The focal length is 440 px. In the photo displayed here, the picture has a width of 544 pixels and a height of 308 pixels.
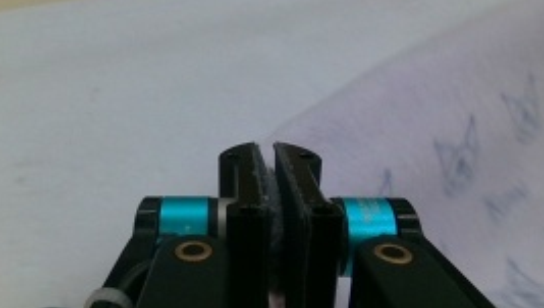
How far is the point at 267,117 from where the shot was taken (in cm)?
22.1

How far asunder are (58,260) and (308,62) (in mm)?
171

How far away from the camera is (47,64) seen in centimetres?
22.2

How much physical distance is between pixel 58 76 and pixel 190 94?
6.9 centimetres

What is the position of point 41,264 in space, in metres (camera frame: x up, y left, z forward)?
(-0.039, 0.082, 0.149)

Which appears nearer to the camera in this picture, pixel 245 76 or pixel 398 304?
pixel 398 304

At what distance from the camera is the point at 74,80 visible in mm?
216

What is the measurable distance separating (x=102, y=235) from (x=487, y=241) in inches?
5.75

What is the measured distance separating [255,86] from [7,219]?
13.5cm

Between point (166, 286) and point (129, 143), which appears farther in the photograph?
point (129, 143)

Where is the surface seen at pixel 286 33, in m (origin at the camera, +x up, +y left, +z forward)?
(0.074, -0.008, 0.276)

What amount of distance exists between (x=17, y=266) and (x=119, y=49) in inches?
5.31

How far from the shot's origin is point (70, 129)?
19.4 cm

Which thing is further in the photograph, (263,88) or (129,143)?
(263,88)

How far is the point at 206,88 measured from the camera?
0.749 feet

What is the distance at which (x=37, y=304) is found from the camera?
139 mm

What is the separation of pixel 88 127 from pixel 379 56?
173 mm

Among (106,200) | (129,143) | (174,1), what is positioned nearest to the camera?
(106,200)

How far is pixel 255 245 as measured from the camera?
81 millimetres

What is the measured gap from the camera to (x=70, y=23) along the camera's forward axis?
0.815ft

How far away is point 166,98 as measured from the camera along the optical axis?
0.717ft

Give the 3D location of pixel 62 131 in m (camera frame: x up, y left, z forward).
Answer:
(0.010, 0.096, 0.192)

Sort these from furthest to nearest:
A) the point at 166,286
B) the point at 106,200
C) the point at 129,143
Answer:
the point at 129,143 > the point at 106,200 > the point at 166,286
